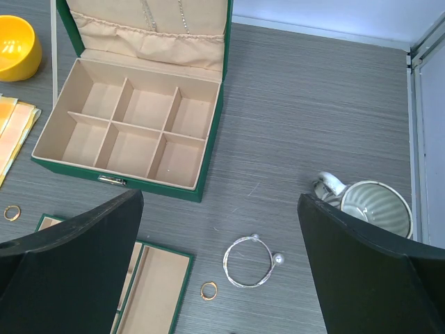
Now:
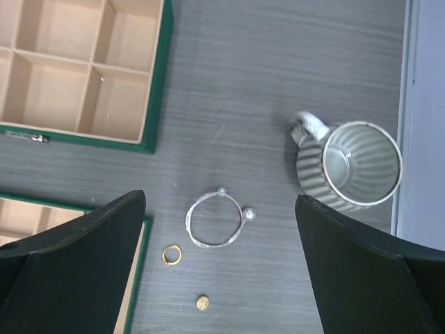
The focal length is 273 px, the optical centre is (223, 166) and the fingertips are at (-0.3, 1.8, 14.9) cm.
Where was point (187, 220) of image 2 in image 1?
[224, 261]
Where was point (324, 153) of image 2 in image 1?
[342, 204]
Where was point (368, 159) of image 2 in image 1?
[384, 216]
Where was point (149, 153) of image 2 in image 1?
[197, 201]
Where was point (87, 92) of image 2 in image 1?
[157, 152]
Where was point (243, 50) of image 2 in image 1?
[276, 126]
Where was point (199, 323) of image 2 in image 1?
out of view
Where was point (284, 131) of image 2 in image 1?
[308, 190]
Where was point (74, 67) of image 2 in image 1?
[149, 134]
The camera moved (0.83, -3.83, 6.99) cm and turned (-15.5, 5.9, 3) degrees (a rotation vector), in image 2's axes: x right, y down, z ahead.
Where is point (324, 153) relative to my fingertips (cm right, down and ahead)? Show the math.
Match in image 1: (342, 204)
Lens distortion: small
With the camera's turn undone = (342, 204) rotated by (15.5, -5.9, -3) degrees = (310, 124)
Disparity in y = 124 − 153 = -29 px
Pixels from centre = 124 − 166 = -42 px
Depth = (focal length × move down − pixels from centre × move ahead) ÷ disparity = (273 × (-3.83) − (-42) × 6.99) ÷ (-29) = (-1045.59 − (-293.58)) ÷ (-29) = -752.01 ÷ (-29) = 25.9 cm
Right of the camera = (x − centre x) × depth ÷ focal length = (324 − 223) × 25.9 ÷ 273 = 9.6 cm
Down from the camera = (y − centre y) × depth ÷ focal length = (153 − 166) × 25.9 ÷ 273 = -1.2 cm
Offset = (right, down, depth) − fingertips = (9.6, -1.2, 25.9) − (-0.3, 1.8, 14.9) = (9.9, -3.0, 11.0) cm
Between the fingers? no
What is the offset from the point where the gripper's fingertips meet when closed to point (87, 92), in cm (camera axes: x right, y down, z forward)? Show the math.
Match in image 1: (157, 152)
Lens distortion: small
With the camera's turn undone = (157, 152) rotated by (15.5, -5.9, -3) degrees = (119, 78)
Disparity in x = 119 − 87 = 32 px
Pixels from centre = 119 − 223 = -104 px
Depth = (focal length × move right − pixels from centre × move ahead) ÷ disparity = (273 × 0.83 − (-104) × 6.99) ÷ 32 = (226.59 − (-726.96)) ÷ 32 = 953.55 ÷ 32 = 29.8 cm
Right of the camera ≈ -15.0 cm
Down from the camera ≈ -8.1 cm
Offset = (right, down, depth) − fingertips = (-15.0, -8.1, 29.8) − (-0.3, 1.8, 14.9) = (-14.7, -9.9, 14.9) cm
Between the fingers? no
